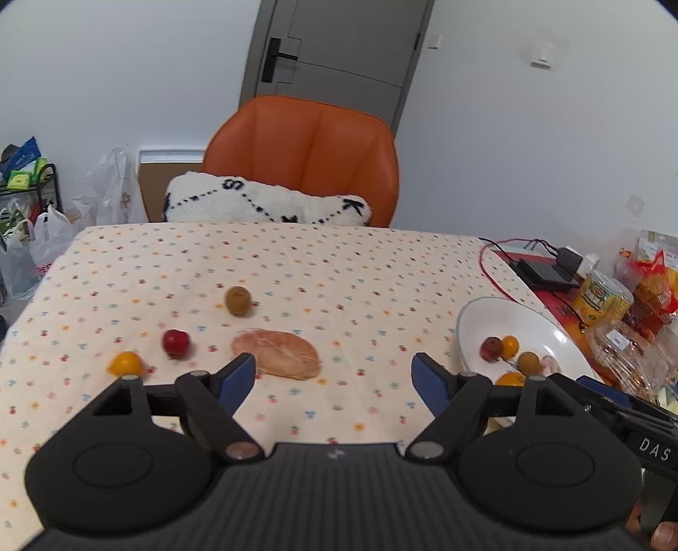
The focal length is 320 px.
Operator: Which is the more distant of the worktop at x=297, y=263 and the small orange fruit at x=126, y=363?
Robot: The worktop
Operator: Could you tell me how far apart the red fruit at x=176, y=342 and the green-brown fruit at x=237, y=300 really are?
Robot: 7.4 centimetres
Operator: For a 4 centimetres opening, is the green-brown fruit at x=237, y=300 narrow enough? Write 1 for yes and 0 for no.
Robot: 1
Operator: Which is the more faraway one, the green-brown fruit at x=237, y=300 or the white cushion at x=263, y=201?
Robot: The white cushion
Operator: What's the range from the camera to the red fruit at x=176, y=342?
Robot: 22.3 centimetres
